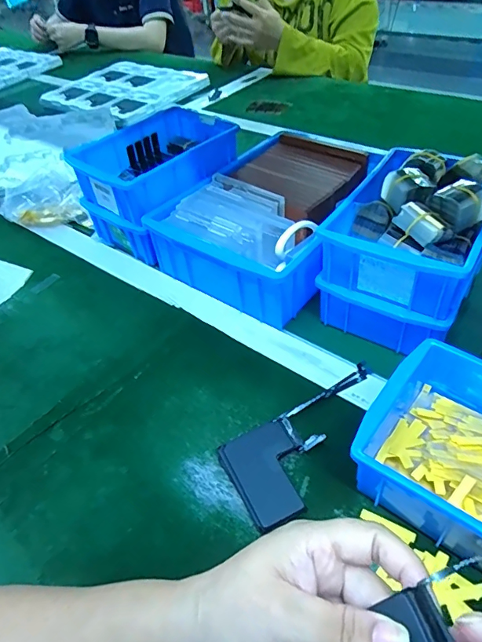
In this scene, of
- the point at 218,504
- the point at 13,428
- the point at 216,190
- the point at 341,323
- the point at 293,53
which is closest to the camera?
the point at 218,504

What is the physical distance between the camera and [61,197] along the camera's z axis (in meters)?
0.694

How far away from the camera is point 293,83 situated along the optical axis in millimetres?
1087

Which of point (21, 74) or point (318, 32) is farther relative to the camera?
point (21, 74)

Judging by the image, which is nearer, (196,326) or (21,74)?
(196,326)

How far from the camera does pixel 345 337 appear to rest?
0.478 metres

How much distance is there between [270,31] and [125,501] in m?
1.103

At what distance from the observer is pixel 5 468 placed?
387 millimetres

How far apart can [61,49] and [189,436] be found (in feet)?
5.159

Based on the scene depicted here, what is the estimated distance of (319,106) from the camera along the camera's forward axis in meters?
0.982

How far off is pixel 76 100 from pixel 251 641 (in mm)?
1197

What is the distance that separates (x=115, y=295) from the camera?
1.798 feet

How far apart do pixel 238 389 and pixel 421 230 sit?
0.223 meters

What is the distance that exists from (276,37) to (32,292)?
900 mm

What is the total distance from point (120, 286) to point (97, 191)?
129 mm

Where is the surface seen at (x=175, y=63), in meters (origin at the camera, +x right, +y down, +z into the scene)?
(-0.223, -0.875, 1.507)

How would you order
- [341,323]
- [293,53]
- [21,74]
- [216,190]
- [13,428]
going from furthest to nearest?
[21,74]
[293,53]
[216,190]
[341,323]
[13,428]

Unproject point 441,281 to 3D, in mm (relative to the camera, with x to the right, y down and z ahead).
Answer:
(166, -33, 367)

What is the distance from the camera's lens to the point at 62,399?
0.436 meters

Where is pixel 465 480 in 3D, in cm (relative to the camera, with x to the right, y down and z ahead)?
(16.2, 11.6, 32.1)

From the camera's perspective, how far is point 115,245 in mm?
634

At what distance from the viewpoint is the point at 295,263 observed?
429 mm
